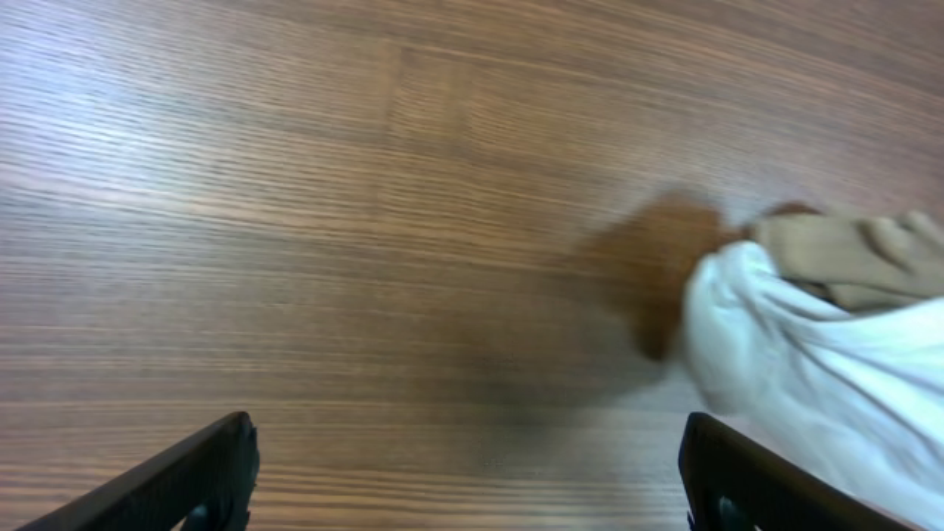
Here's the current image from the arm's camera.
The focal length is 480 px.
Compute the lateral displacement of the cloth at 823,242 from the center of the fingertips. About 21.0 centimeters to the right.
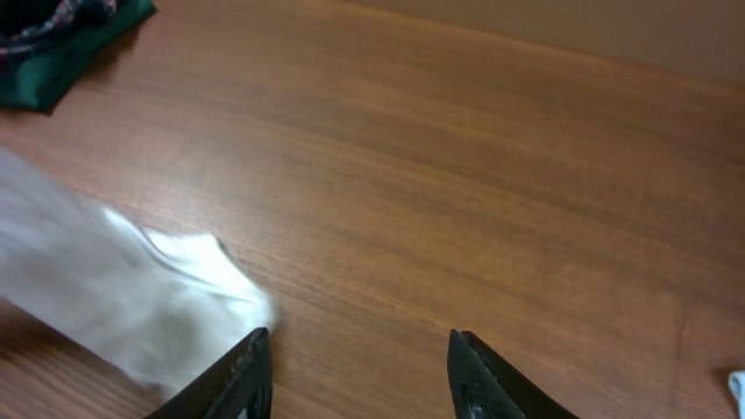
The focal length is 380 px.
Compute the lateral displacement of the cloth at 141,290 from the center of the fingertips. About 19.5 centimeters to the left.
